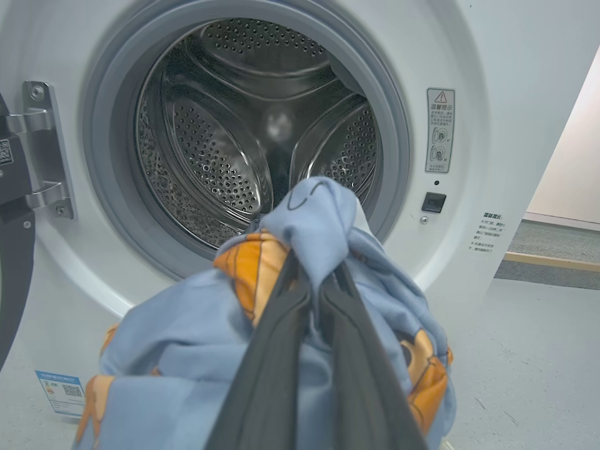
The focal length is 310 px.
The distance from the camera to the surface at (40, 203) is 32.1 cm.
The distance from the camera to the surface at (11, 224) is 29.5 cm.
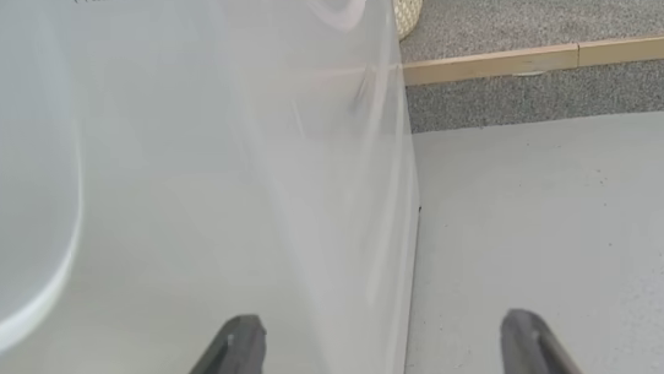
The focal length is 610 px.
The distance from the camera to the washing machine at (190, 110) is 25.4 cm.
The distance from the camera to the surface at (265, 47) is 26.9 cm.
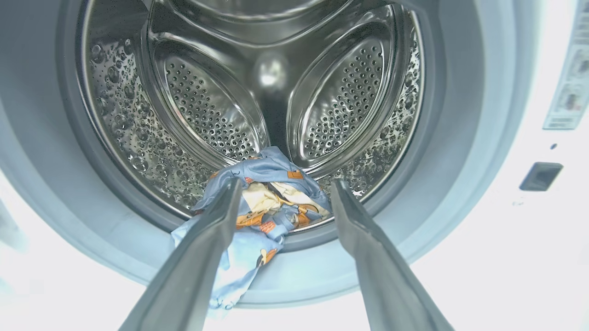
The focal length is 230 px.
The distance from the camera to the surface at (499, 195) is 15.0 cm.
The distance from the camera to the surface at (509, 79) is 11.1 cm.
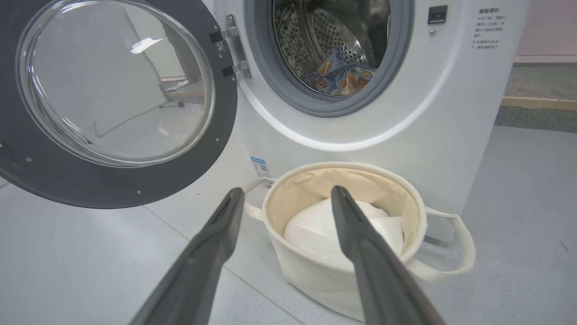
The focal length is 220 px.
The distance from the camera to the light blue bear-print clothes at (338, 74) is 54.9 cm.
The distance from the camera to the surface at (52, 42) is 31.4 cm.
